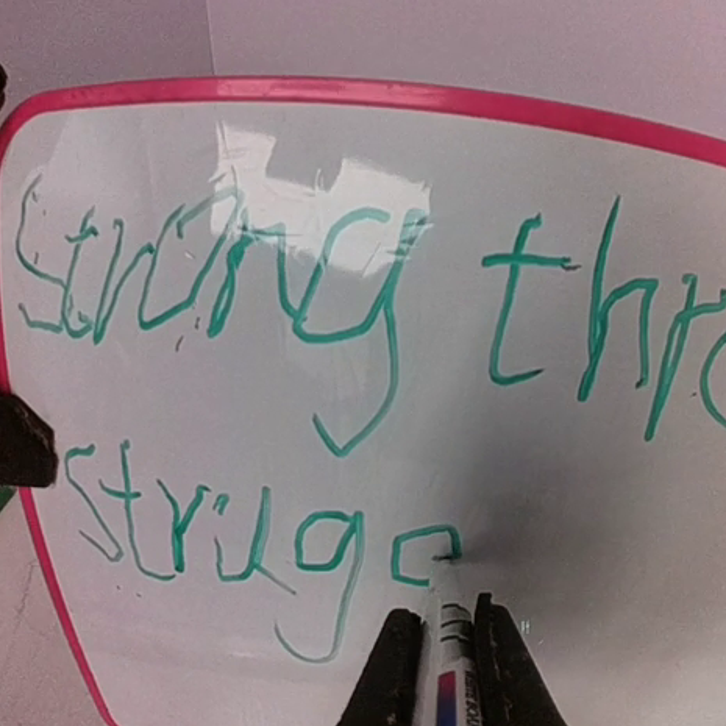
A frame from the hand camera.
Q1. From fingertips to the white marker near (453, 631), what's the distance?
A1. That's about 1.2 centimetres.

